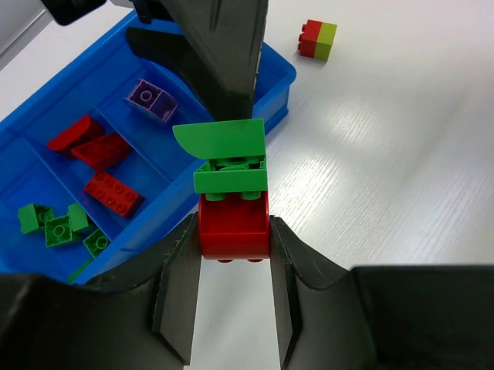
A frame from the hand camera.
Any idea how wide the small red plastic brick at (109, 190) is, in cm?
3.2 centimetres.

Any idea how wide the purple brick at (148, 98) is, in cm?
3.5 centimetres.

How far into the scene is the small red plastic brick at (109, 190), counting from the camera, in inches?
14.0 inches.

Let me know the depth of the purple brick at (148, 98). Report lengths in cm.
36.8 centimetres.

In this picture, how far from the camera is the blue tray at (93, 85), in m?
0.360 metres.

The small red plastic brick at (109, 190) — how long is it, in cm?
6.6 centimetres.

